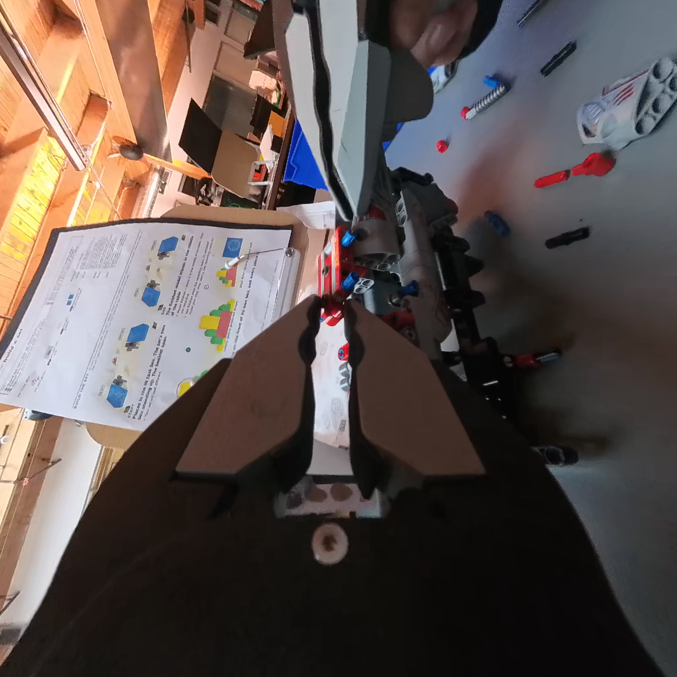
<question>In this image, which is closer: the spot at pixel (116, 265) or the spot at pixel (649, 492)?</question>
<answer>The spot at pixel (649, 492), I think.</answer>
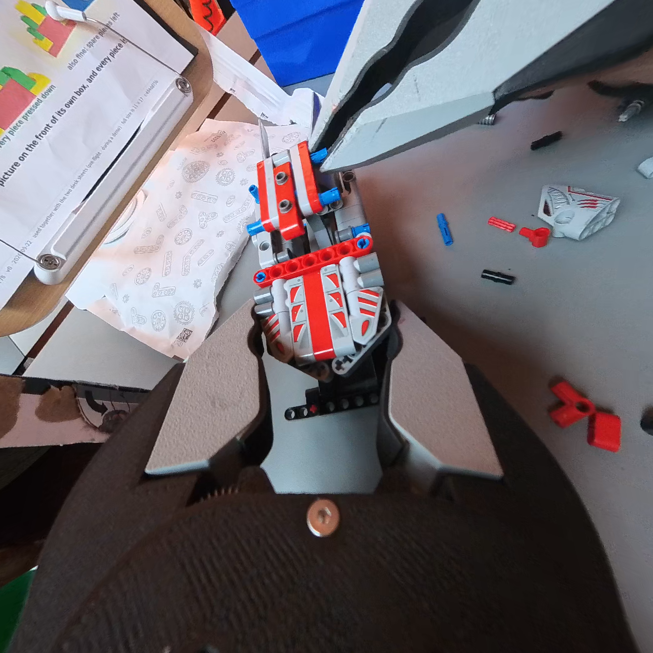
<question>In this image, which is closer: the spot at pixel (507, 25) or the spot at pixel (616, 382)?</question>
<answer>The spot at pixel (507, 25), I think.</answer>
